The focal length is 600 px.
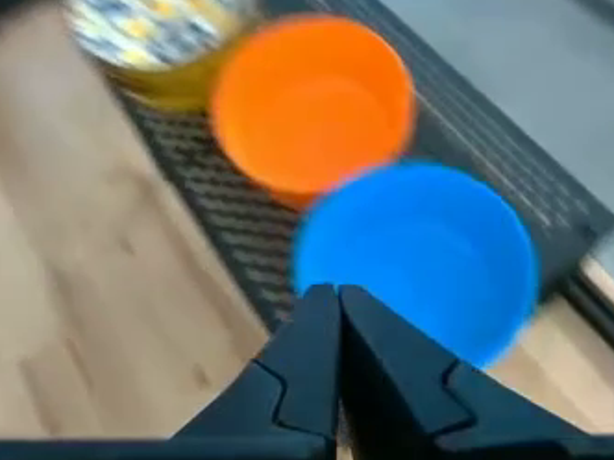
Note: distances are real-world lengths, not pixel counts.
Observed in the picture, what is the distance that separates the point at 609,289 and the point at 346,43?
28.5 cm

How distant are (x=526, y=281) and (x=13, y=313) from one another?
1.422 feet

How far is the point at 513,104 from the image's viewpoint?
5.351ft

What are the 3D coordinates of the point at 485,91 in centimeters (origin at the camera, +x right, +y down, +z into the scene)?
(49.3, -38.4, 166.5)

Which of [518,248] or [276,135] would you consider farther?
[276,135]

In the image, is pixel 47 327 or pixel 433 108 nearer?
pixel 433 108

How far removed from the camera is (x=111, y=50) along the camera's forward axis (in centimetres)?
39.7

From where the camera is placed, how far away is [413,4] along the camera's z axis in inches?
72.15

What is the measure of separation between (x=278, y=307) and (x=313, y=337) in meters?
0.286

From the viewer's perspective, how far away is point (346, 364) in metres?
0.092

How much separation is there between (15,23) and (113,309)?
0.403m

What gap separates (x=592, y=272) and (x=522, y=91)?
128.8cm

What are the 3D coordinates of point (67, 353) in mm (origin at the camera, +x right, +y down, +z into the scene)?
(-203, 105, 505)

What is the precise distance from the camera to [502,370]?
0.470 metres

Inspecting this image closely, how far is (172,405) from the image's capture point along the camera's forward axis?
47.9 cm

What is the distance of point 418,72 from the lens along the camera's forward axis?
43.6 centimetres

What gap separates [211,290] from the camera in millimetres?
521

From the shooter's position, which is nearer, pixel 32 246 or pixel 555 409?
pixel 555 409

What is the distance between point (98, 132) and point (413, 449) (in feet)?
1.984

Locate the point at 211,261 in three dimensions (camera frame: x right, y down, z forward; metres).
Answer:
(-0.084, 0.028, 0.534)

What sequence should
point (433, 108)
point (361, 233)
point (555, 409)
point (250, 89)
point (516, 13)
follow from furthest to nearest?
point (516, 13)
point (555, 409)
point (433, 108)
point (250, 89)
point (361, 233)

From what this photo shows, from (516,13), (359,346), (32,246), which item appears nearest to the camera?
(359,346)

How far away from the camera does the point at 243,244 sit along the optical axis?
0.387 meters
